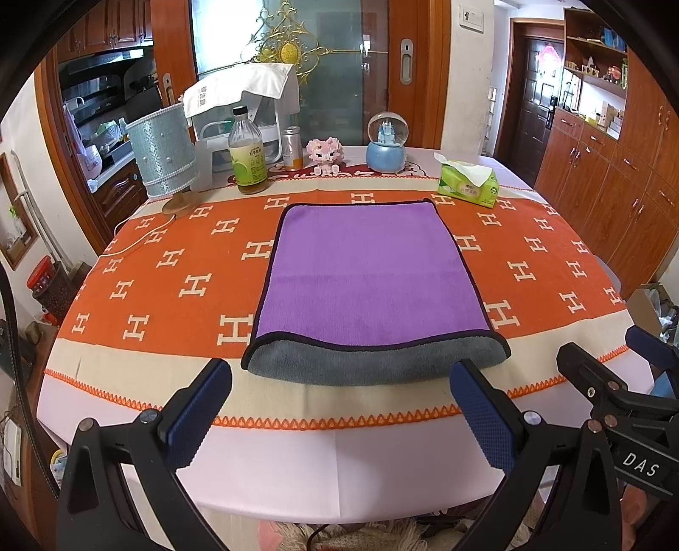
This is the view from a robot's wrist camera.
What is the distance between the camera and the purple-and-grey towel @ x=369, y=275, in cm? -> 35.5 cm.
Judging from the image, how far is the purple-and-grey towel @ x=369, y=275 from the orange tablecloth @ x=170, y=271, in cm? -> It's about 32.9 cm.
dist the spot at x=192, y=254 to the spot at x=123, y=338, in cm? -> Around 19.1 cm.
Estimate the camera's range to the spot at x=481, y=393. [cm] -> Maybe 8.2 cm.
Which one is more distant from the lens: the spot at x=123, y=338 or the orange tablecloth @ x=170, y=271? -> My answer is the orange tablecloth @ x=170, y=271.
What depth would a depth sensor at the camera report for the spot at x=295, y=168, in cm? -> Maybe 61.6 cm.
Compare the depth of the spot at x=341, y=116 and the spot at x=153, y=367; which is closer to the camera? -> I'd say the spot at x=153, y=367.
